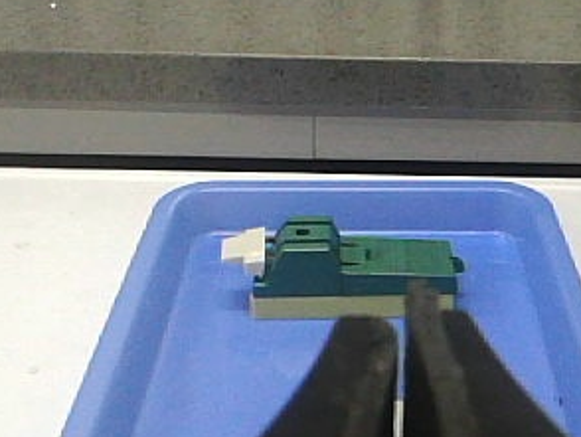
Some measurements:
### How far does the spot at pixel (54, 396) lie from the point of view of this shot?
approx. 529 millimeters

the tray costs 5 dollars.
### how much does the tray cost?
5 dollars

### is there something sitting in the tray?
yes, there's something sitting in it.

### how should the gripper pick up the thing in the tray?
close the fingers gently across its narrow sides and lift it straight up.

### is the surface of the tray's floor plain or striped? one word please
plain

